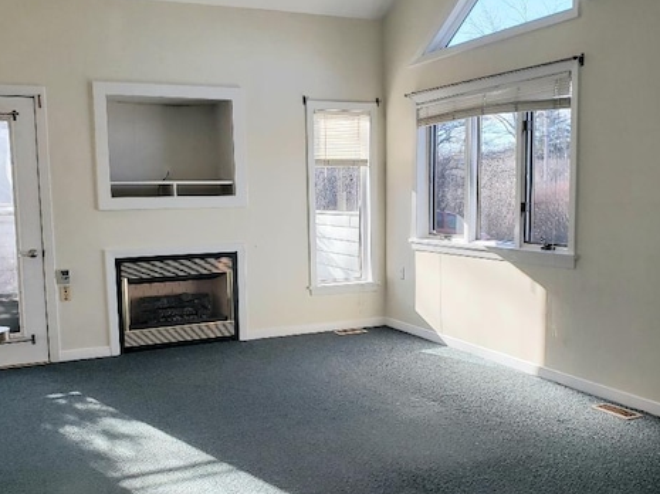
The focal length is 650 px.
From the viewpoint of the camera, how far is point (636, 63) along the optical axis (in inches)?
151

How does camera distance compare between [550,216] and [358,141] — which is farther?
[358,141]

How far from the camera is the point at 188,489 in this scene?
2.92 metres

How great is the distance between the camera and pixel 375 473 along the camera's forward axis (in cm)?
306

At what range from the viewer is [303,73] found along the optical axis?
6.02 m

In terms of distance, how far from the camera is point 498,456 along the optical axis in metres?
3.24

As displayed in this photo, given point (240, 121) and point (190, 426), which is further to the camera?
point (240, 121)

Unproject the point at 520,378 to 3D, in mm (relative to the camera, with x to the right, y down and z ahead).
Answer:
(1353, 934, 4618)

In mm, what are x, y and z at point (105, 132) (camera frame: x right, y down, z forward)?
(-1842, -938, 5333)

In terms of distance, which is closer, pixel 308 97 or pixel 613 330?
pixel 613 330

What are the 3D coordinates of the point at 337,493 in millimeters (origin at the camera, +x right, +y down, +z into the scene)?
(31, 1089, 2857)

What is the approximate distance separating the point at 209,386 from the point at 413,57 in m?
3.37

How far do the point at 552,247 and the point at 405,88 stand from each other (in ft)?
7.38

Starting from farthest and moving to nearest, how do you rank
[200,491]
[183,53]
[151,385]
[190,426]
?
[183,53] → [151,385] → [190,426] → [200,491]

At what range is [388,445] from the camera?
3.41m

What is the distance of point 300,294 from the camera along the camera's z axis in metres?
6.15

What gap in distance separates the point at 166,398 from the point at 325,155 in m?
2.88

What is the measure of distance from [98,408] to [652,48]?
156 inches

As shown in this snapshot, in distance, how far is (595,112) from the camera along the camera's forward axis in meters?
4.12

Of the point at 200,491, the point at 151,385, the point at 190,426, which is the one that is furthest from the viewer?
the point at 151,385

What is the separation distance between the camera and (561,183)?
4449mm

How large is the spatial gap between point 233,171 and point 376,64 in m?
1.78

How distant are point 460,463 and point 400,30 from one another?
4.19m
